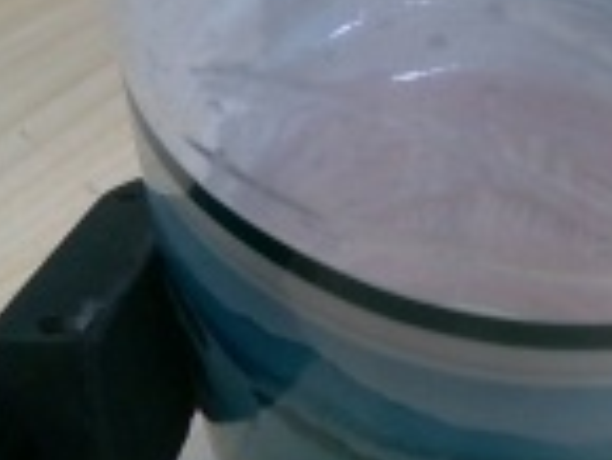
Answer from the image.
The vector from the surface at column 48, row 424 to the surface at column 162, row 356 has a length of 0.5 inches.
The vector from the surface at column 31, row 154 to the surface at column 107, row 175 has a length of 0.8 inches.
The vector from the surface at column 466, row 373 to the surface at column 52, row 297 has a length of 1.4 inches.
The camera is separated from the surface at column 162, row 356 by 3.4 inches.
From the lens, the surface at column 411, row 419 is about 2.6 inches away.
The range offset of the surface at column 31, row 154 beyond the surface at column 52, row 297 is 6.1 inches.
From the viewpoint of this photo, the surface at column 107, row 175 is 8.9 inches away.
The surface at column 48, row 424 sits 2.9 inches from the camera.
